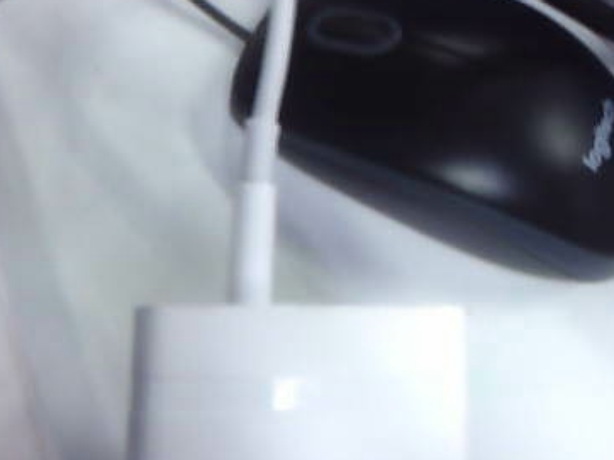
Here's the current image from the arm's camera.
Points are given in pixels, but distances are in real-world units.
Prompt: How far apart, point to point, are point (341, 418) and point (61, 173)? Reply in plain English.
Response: The direct distance between point (341, 418) and point (61, 173) works out to 10.7 cm.

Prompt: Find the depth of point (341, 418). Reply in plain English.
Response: Judging by eye, point (341, 418) is 8.9 cm from the camera.

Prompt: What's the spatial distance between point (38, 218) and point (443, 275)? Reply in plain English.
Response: The straight-line distance between point (38, 218) and point (443, 275) is 9.2 cm.

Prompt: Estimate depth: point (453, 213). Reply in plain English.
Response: Relative to the camera, point (453, 213) sits at a depth of 16.4 cm.

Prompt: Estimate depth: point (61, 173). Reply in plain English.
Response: Along the camera's viewing axis, point (61, 173) is 17.3 cm out.

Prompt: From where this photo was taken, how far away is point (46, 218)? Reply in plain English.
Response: From the lens, point (46, 218) is about 16.9 cm away.

